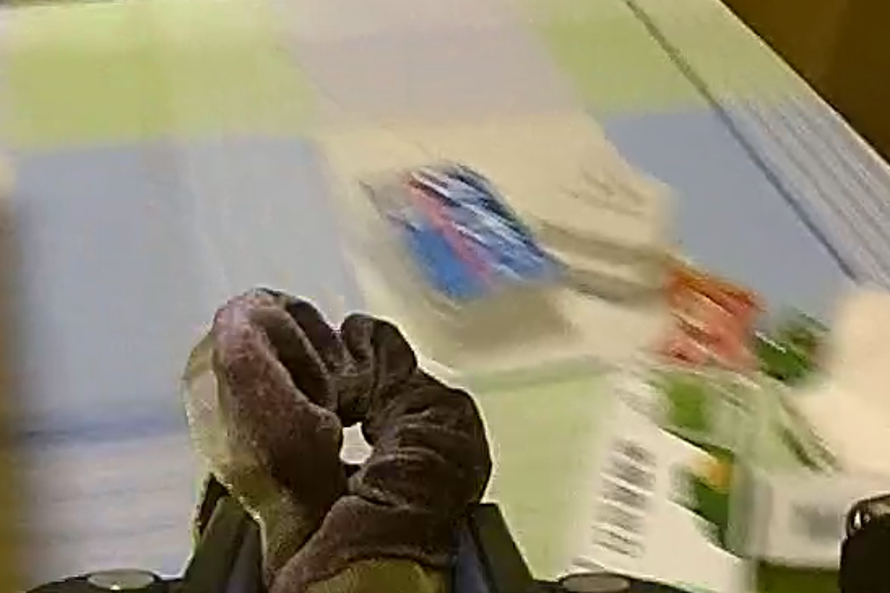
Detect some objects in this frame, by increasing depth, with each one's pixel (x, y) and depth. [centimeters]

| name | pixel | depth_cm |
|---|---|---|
| blue plastic packet | [455, 241] | 46.9 |
| small red packet | [712, 320] | 47.1 |

